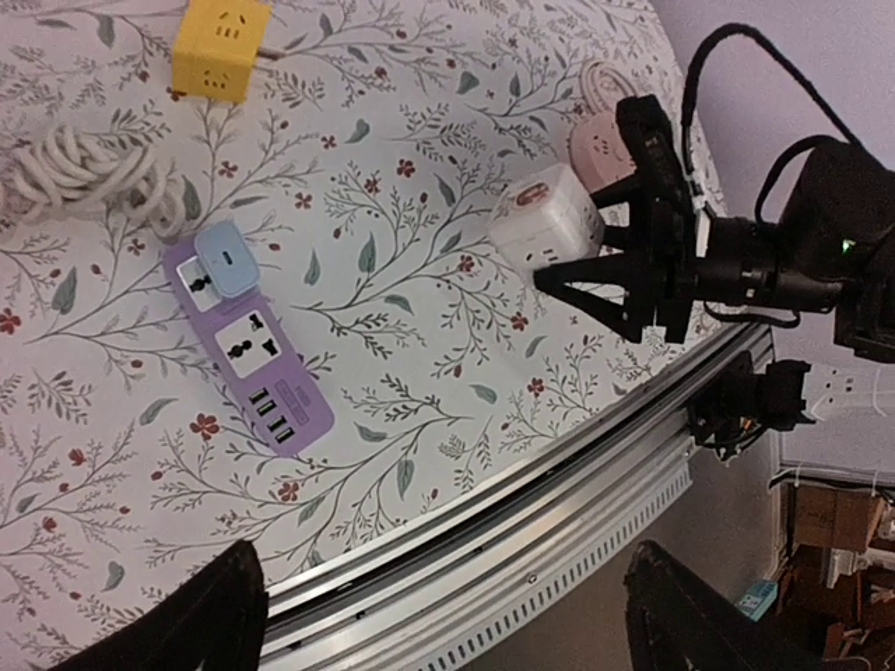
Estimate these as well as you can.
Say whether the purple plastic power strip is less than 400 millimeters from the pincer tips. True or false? true
